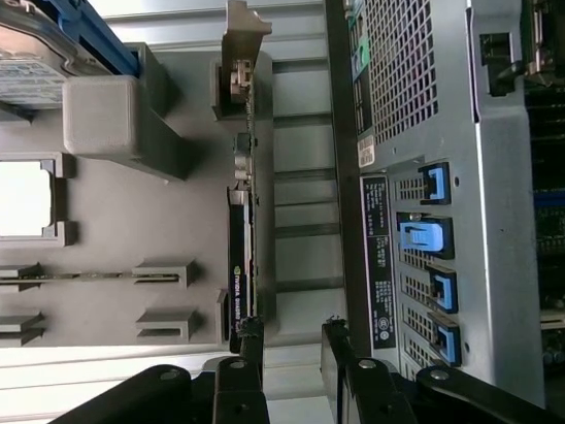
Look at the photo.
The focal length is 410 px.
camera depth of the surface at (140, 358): 294 mm
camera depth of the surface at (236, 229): 214 mm
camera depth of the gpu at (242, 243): 214 mm
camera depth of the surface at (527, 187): 129 mm
